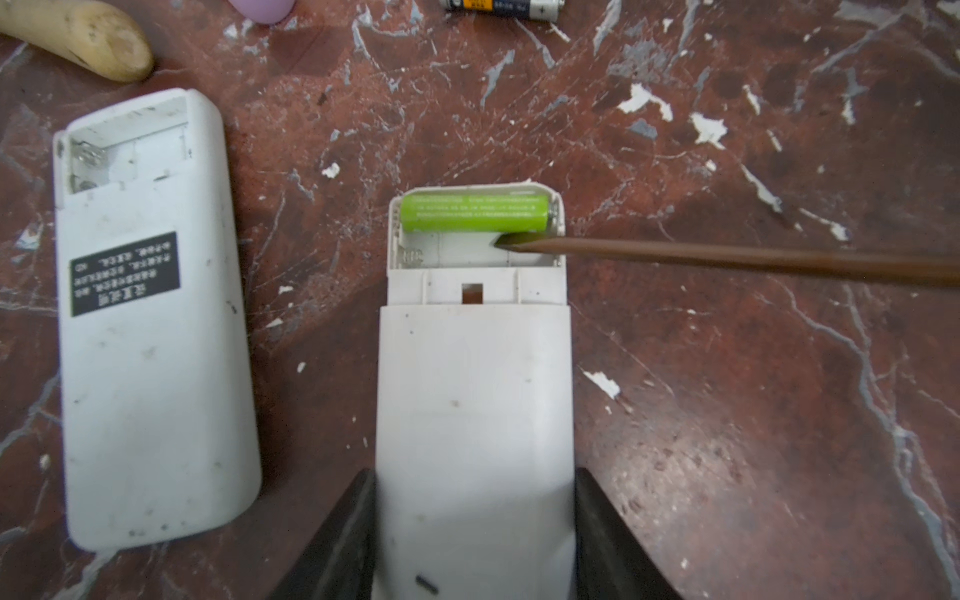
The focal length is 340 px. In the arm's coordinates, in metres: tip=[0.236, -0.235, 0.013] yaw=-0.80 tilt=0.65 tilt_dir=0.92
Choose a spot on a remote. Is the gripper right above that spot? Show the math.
Remote: pixel (475, 415)
Spot straight below the gripper: (475, 493)
Offset right in the picture ≈ 0.001 m
Offset up in the picture ≈ 0.021 m
Picture right, in the arm's axes = (cos(yaw), sin(yaw)) = (cos(-0.80), sin(-0.80)) = (0.697, -0.717)
Picture up, in the arm's axes = (-sin(yaw), cos(yaw)) = (0.717, 0.697)
Move = offset right × picture right + offset up × picture up = 0.001 × (0.697, -0.717) + 0.021 × (0.717, 0.697) = (0.016, 0.014) m
Goal = tip + move = (0.236, -0.235) + (0.016, 0.014) = (0.252, -0.221) m
Length of the move = √(0.016² + 0.014²) = 0.021 m
Lined up (within 0.02 m)? 0.021 ≥ 0.02, so no
